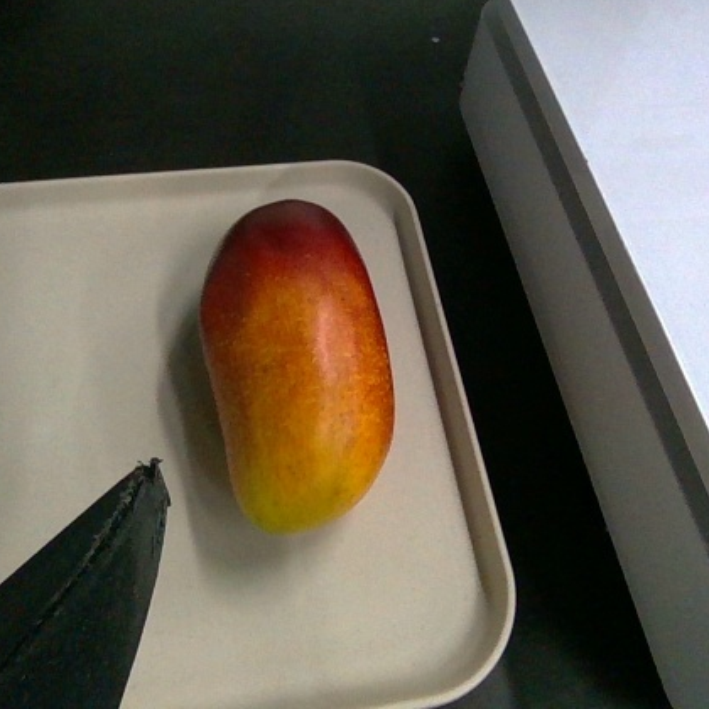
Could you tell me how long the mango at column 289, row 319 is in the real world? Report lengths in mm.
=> That's around 109 millimetres.
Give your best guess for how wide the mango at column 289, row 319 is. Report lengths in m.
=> The mango at column 289, row 319: about 0.057 metres.
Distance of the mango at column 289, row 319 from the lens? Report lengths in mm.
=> Its depth is about 210 millimetres.
